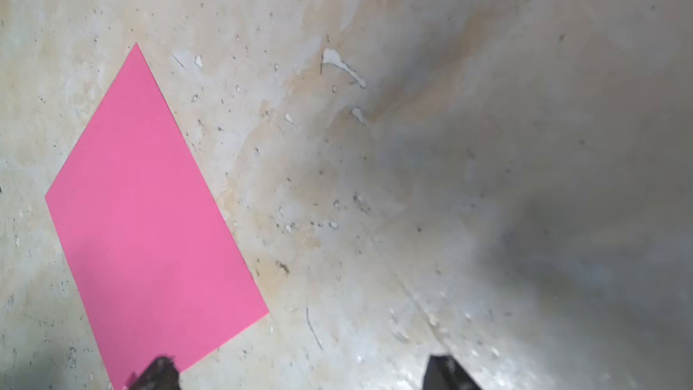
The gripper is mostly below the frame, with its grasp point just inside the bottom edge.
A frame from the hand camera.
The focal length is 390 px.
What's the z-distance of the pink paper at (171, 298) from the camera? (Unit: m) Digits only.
0.203

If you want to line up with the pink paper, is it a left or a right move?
left

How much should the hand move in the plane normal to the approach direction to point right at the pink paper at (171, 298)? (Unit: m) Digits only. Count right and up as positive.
[-0.064, -0.065]

